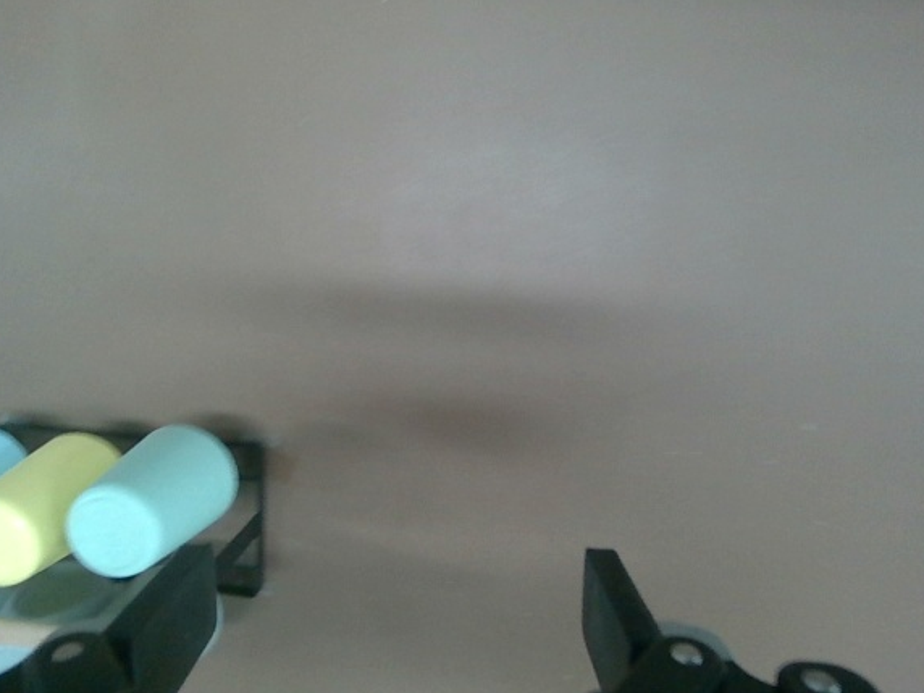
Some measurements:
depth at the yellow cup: 35.5 cm
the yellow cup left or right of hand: Left
